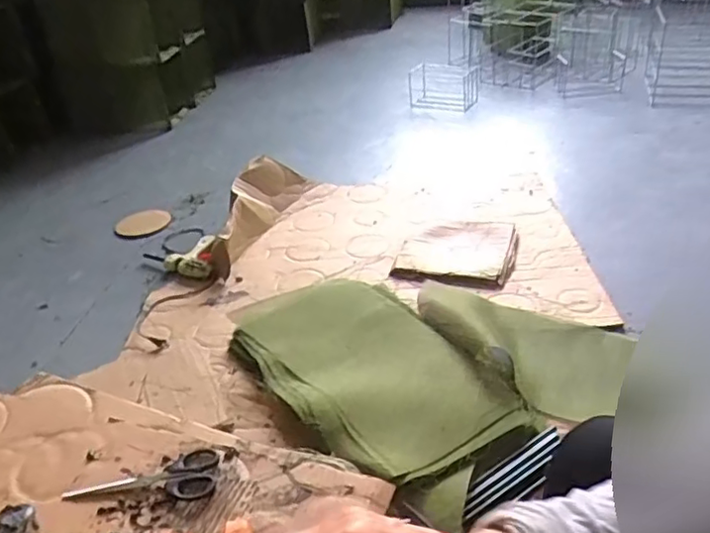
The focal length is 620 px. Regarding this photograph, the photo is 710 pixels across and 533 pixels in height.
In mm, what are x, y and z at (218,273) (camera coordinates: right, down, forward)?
(-347, 19, 1613)

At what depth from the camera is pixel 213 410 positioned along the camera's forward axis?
47.32 inches

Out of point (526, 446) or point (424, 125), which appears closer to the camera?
point (526, 446)

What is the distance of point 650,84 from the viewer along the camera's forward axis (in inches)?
95.84

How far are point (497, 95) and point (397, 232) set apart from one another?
1.230 metres

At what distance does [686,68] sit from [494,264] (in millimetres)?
1606

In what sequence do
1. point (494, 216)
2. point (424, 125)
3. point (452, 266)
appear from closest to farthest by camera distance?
1. point (452, 266)
2. point (494, 216)
3. point (424, 125)

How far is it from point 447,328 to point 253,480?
752mm

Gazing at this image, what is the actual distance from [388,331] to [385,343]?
38 mm

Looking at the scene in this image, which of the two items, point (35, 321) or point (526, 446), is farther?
point (35, 321)

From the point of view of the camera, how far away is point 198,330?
4.568 ft

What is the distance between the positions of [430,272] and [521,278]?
0.713 ft

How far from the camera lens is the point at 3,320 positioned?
60.40 inches

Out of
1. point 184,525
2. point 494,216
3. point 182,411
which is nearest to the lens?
point 184,525

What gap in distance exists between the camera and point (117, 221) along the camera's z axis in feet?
6.386

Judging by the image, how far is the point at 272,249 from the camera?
1689mm

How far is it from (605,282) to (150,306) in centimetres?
107.1

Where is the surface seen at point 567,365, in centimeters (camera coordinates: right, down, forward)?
(43.4, 20.1, 124.4)

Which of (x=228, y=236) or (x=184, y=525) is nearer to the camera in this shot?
(x=184, y=525)

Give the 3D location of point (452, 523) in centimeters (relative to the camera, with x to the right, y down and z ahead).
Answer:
(15.3, 40.3, 96.7)

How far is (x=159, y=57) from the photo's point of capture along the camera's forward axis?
2481 mm

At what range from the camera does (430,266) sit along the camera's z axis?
4.936ft

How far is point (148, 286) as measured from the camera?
1.600 m
